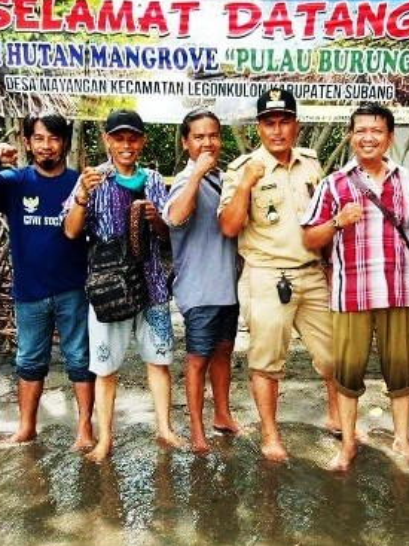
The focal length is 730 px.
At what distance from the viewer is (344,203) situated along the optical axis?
10.6 feet

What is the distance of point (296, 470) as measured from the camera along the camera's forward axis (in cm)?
337

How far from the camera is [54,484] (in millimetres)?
3269

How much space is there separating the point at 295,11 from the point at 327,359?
309 centimetres

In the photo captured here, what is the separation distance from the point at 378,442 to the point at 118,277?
159 cm

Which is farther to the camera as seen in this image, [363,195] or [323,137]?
[323,137]

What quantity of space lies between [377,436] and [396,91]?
297 cm

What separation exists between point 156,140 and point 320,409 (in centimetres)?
1008

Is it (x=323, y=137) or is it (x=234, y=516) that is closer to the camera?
(x=234, y=516)

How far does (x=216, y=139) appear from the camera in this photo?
338 cm

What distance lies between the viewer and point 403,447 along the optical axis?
11.3ft

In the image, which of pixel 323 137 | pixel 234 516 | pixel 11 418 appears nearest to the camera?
pixel 234 516

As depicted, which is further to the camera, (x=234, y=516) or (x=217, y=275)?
(x=217, y=275)

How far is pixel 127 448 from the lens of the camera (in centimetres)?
371

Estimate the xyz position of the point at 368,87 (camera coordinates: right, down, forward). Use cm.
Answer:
(127, -144, 560)

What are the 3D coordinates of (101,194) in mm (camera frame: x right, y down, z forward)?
(-483, -371, 3471)

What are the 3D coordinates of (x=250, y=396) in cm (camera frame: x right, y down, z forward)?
(29, 78, 457)

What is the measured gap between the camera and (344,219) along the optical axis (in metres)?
3.11

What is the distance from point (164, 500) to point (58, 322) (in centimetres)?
112

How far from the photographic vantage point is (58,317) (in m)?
3.71

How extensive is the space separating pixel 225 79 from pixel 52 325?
2.72m

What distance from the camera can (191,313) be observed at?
3.58m

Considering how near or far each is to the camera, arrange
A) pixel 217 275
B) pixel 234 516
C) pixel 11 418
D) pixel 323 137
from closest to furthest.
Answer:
pixel 234 516 < pixel 217 275 < pixel 11 418 < pixel 323 137
